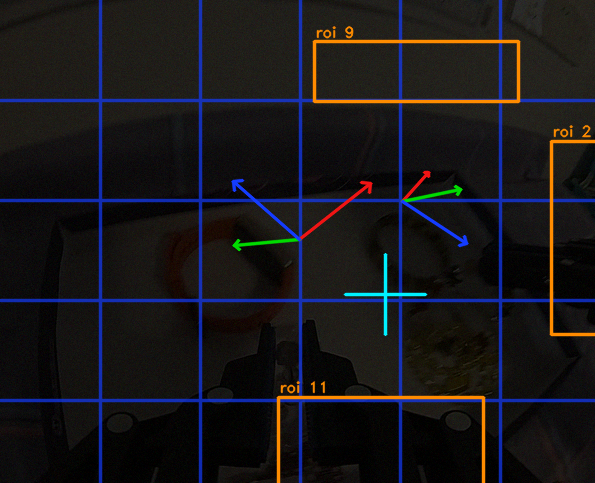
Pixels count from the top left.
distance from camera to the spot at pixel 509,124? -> Roughly 0.376m.
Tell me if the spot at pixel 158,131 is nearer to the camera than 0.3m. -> yep
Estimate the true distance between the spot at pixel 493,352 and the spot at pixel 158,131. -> Somewhere around 0.273m.
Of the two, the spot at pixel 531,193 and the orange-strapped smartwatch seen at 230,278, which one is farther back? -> The spot at pixel 531,193, by depth.
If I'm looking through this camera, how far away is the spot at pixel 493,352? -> Somewhere near 0.177m.
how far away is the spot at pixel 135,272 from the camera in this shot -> 0.167m or so.
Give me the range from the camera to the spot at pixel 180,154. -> About 0.218m from the camera.
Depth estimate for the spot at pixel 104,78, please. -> I'd say 0.173m.
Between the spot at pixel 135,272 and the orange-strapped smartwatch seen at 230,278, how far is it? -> 0.055m
